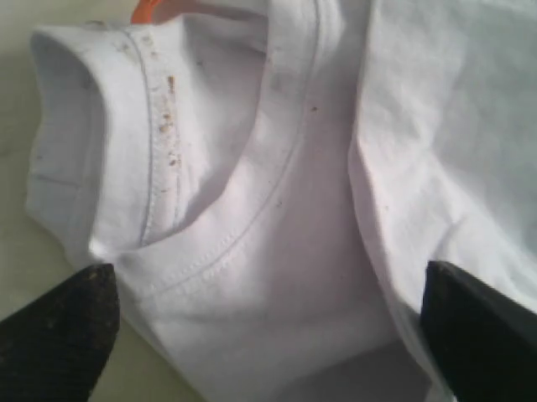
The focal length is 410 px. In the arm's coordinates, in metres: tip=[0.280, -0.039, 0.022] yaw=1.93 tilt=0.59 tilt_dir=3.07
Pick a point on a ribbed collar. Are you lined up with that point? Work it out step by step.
Ribbed collar: at (211, 252)
Where the gripper would land: (269, 291)
Gap right in the picture ≈ -0.018 m
Gap up in the picture ≈ 0.011 m
Picture right, in the arm's axes = (cos(yaw), sin(yaw)) = (cos(1.93), sin(1.93)) = (-0.352, 0.936)
Picture up, in the arm's axes = (-sin(yaw), cos(yaw)) = (-0.936, -0.352)
Move = gap right × picture right + gap up × picture up = -0.018 × (-0.352, 0.936) + 0.011 × (-0.936, -0.352) = (-0.004, -0.021) m
Target = tip + move = (0.280, -0.039) + (-0.004, -0.021) = (0.276, -0.060) m
Length of the move = √((-0.004)² + (-0.021)²) = 0.021 m
Lined up (within 0.02 m)? 0.021 ≥ 0.02, so no
